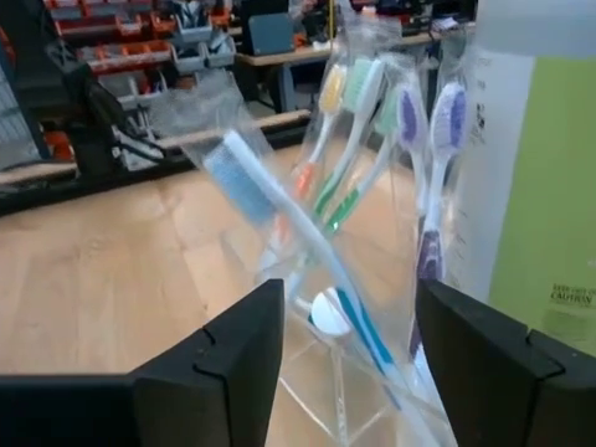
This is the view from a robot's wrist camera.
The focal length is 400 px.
The distance from the camera to the spot at x=193, y=215 is 451 mm.
The estimated depth of the spot at x=209, y=335 from the camera is 72 mm.
Relative to the camera, the spot at x=200, y=61 sits at a depth of 1971 mm.
The Euclidean distance from the spot at x=193, y=215 to the spot at x=200, y=61 measures 1745 mm.
